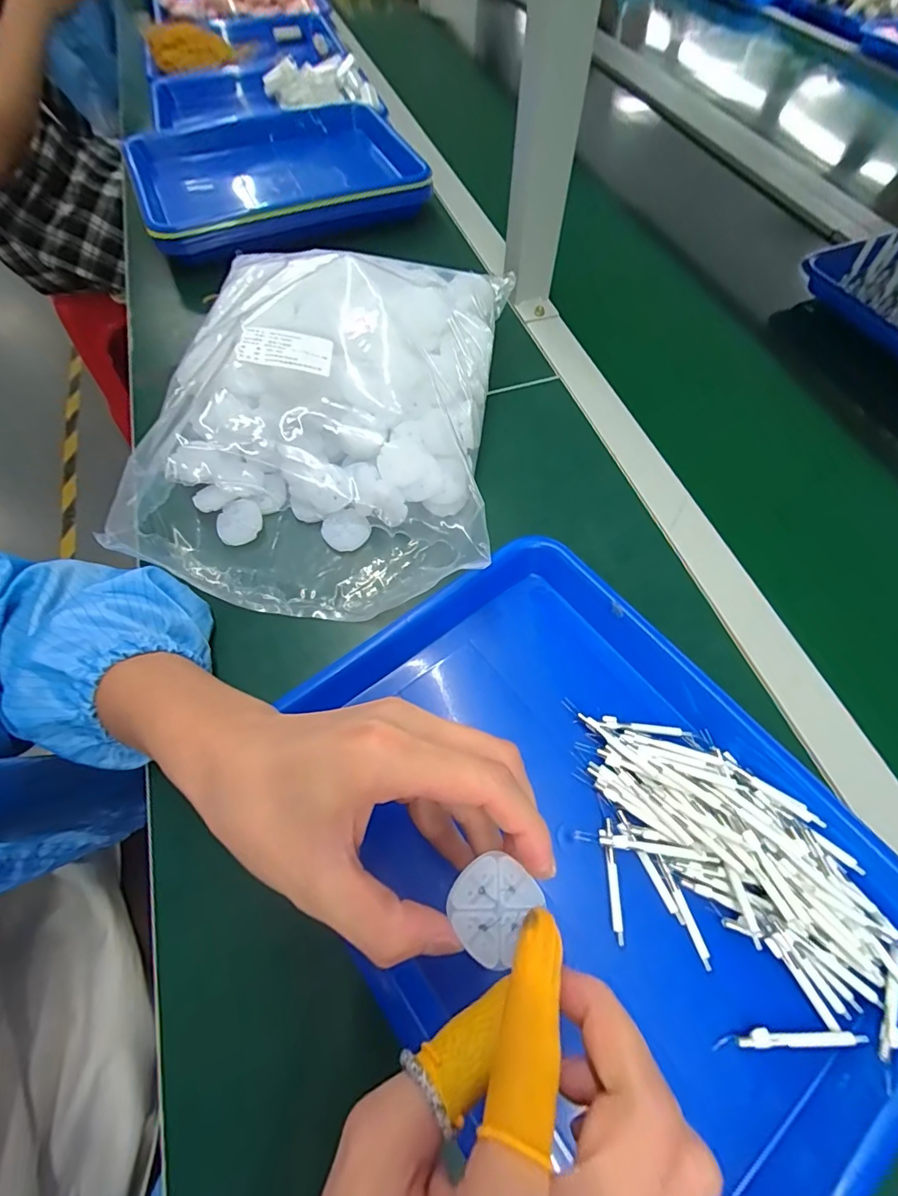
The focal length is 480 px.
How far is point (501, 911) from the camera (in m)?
0.183
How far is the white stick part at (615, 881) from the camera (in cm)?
26.2
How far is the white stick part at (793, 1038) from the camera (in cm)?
23.2
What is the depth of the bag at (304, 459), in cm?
38.3
